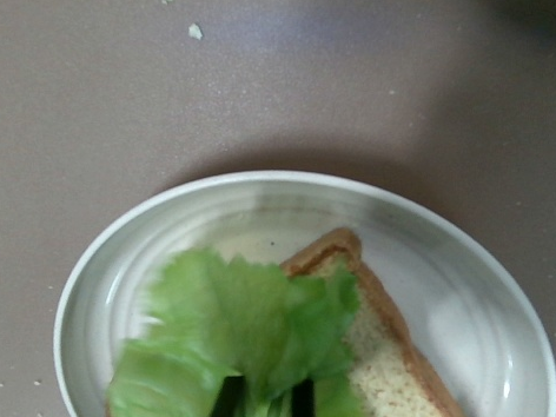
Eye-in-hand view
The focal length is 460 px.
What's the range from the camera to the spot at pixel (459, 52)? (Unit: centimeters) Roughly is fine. 15 cm or so.
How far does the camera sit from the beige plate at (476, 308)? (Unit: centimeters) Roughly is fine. Close to 17 cm.
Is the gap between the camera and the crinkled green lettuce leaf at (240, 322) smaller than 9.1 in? Yes.
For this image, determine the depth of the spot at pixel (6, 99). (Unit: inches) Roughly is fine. 7 in, roughly.
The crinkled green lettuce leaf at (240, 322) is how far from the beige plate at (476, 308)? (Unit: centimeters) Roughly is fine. It's about 9 cm.
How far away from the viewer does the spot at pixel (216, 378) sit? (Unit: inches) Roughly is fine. 6 in.
